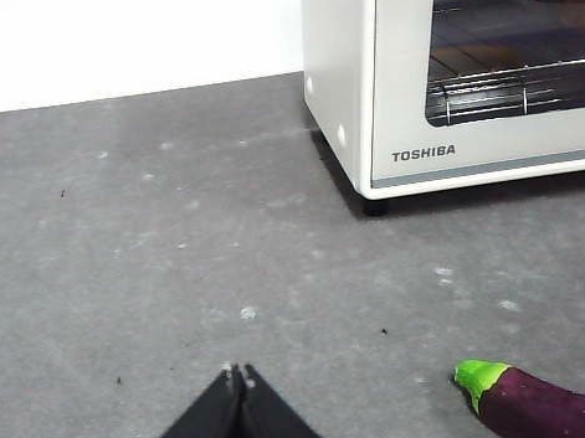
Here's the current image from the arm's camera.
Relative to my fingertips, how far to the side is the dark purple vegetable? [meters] 0.124 m to the right.
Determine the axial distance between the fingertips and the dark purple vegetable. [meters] Around 0.076 m.
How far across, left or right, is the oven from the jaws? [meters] 0.106 m to the right.
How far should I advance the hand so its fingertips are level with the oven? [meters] Around 0.255 m.
